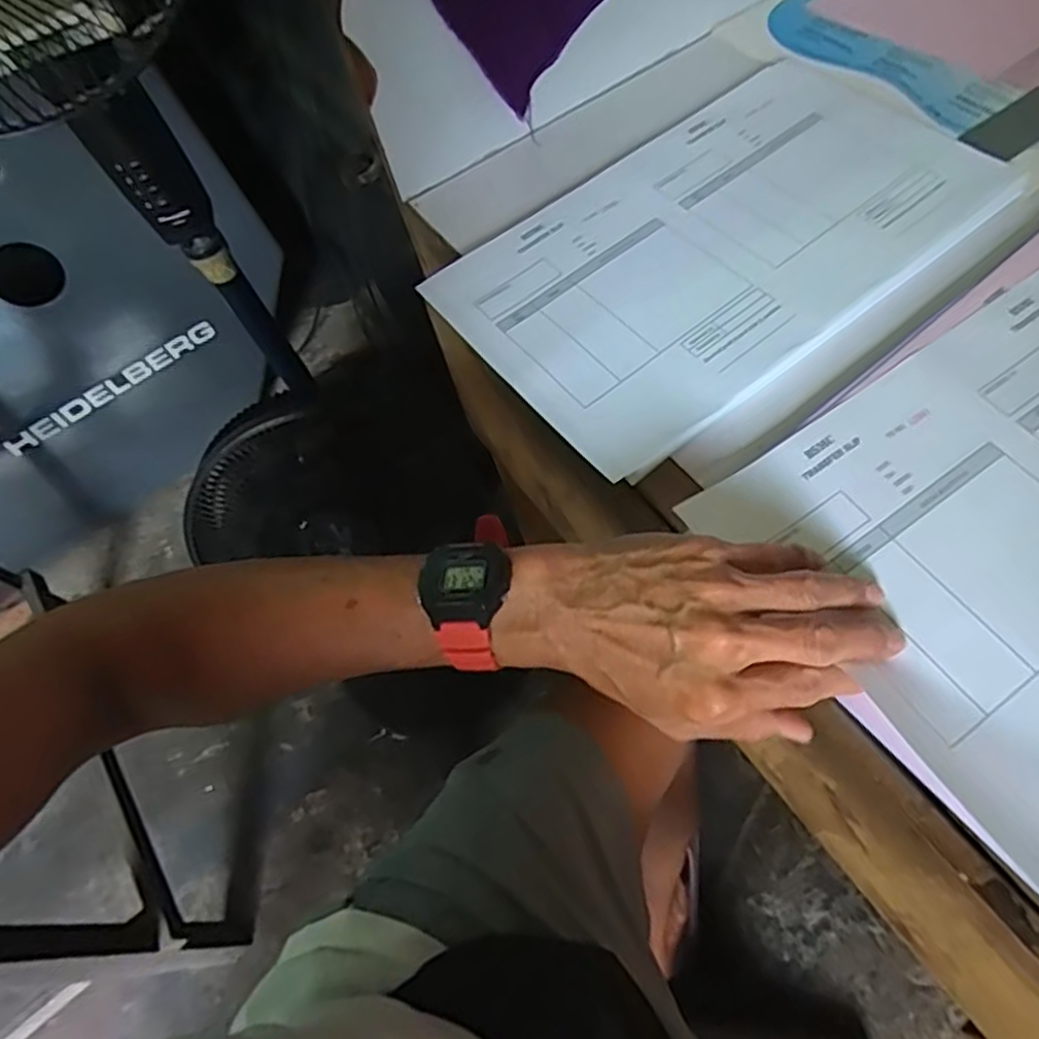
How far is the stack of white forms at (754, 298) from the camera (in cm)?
50.7
